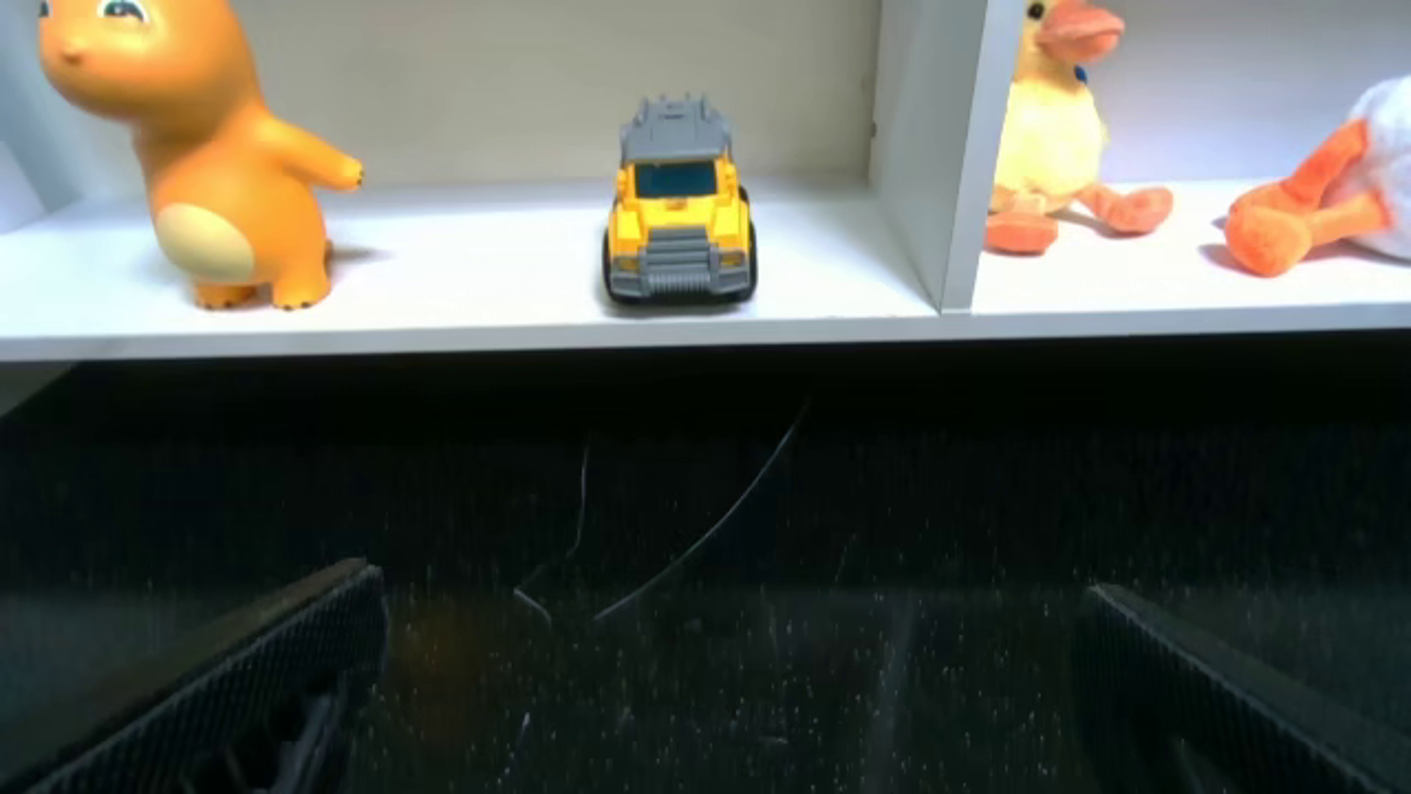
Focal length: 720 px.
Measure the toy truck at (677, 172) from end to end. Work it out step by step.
Physical span: about 8.5 cm
Endpoints: (676, 102), (681, 301)
Span in pixels = sqrt((681 - 676)^2 + (301 - 102)^2) = 199 px
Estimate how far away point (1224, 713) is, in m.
0.070
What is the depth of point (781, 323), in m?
0.296
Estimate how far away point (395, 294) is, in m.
0.330
